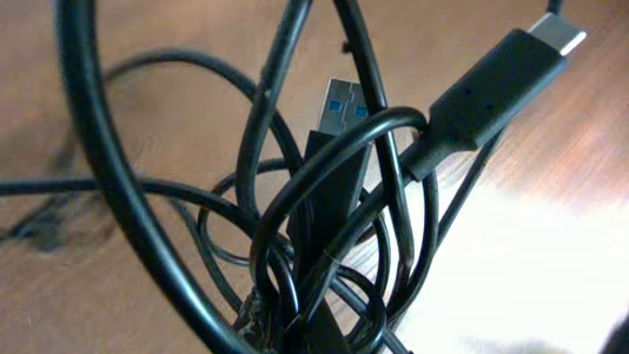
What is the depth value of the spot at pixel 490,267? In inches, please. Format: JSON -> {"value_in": 17.2}
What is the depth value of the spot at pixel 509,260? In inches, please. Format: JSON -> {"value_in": 17.7}
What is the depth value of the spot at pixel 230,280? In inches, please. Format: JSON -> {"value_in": 12.0}
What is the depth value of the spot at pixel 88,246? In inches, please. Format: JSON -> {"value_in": 10.3}
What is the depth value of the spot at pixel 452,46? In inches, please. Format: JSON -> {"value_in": 17.4}
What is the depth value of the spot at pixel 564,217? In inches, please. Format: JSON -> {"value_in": 19.8}
